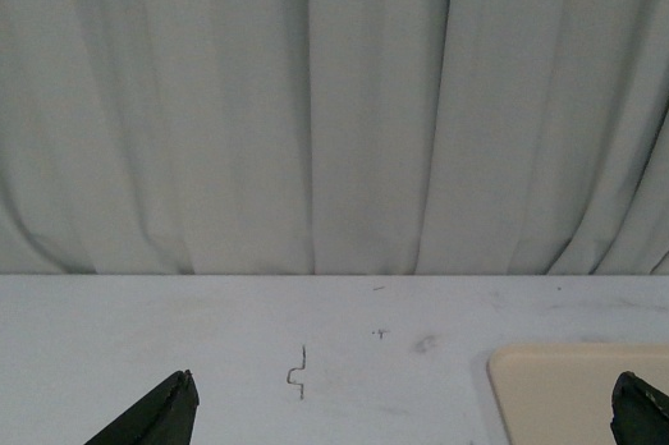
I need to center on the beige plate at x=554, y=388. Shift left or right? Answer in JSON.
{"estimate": "right"}
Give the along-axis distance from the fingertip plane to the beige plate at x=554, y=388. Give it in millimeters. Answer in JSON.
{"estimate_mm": 263}
